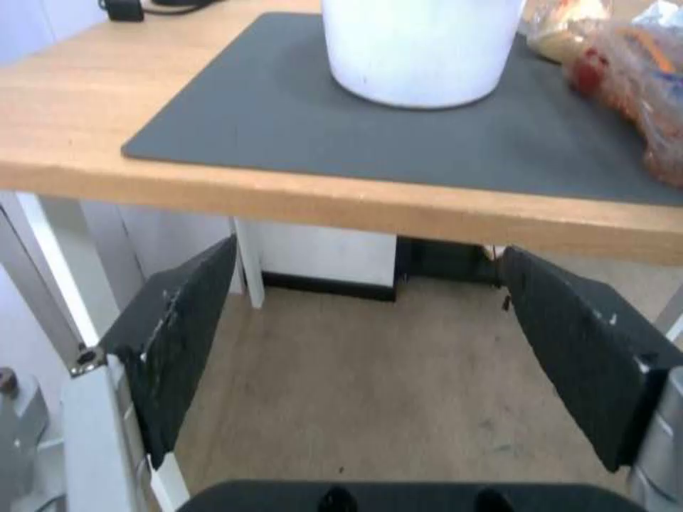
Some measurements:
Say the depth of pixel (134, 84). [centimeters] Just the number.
40.8

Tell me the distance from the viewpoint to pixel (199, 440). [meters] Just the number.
0.958

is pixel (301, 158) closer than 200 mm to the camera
No

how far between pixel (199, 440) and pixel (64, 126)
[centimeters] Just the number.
78.8

